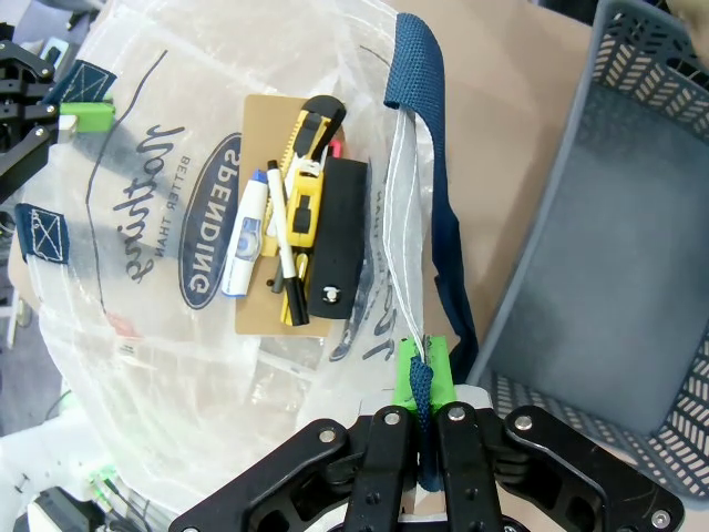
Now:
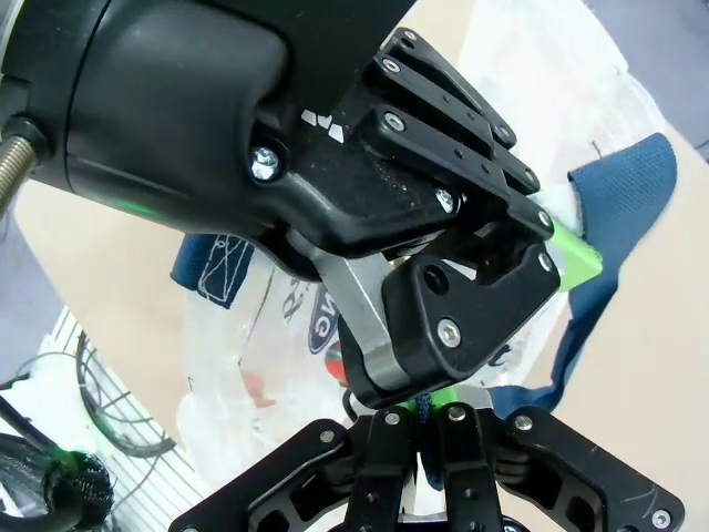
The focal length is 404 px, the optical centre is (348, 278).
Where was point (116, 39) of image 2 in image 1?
out of view
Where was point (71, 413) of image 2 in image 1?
[92, 437]
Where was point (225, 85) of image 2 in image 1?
out of view
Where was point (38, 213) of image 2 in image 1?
[22, 269]
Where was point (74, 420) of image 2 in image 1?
[95, 443]
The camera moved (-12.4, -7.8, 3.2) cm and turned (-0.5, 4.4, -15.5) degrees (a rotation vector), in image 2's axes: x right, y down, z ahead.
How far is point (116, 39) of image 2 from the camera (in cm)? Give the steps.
Same point in image 1: out of view, so can't triangulate
Depth by eye ~ 6.1 cm
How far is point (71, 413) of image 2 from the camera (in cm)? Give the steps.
Same point in image 1: (92, 437)
Lens distortion: too large to triangulate
Depth by eye ~ 53.6 cm
